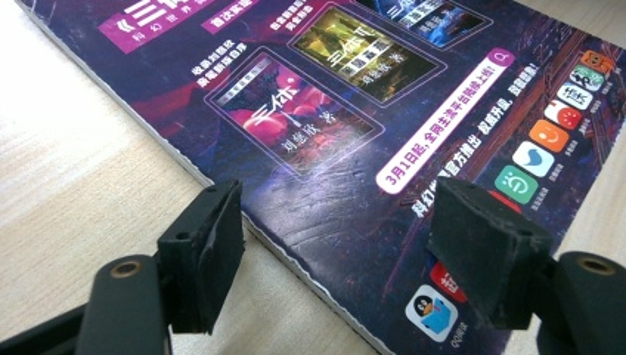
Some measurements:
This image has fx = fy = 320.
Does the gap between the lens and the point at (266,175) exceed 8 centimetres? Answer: Yep.
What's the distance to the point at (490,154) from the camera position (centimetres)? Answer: About 11.1 centimetres.
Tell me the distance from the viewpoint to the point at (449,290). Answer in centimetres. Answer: About 8.7 centimetres.
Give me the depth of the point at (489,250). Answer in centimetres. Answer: About 6.8 centimetres.
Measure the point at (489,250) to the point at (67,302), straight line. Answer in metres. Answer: About 0.122 metres.
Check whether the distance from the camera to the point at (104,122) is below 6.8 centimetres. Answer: Nope.
